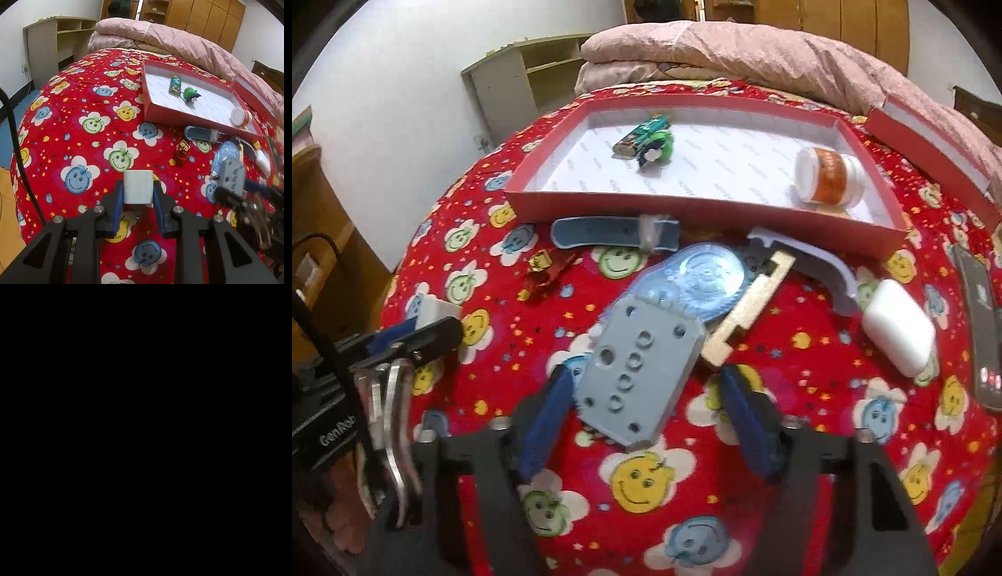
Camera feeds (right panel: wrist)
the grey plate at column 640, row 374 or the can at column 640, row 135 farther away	can
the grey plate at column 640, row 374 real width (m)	0.04
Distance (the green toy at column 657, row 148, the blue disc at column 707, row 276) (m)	0.12
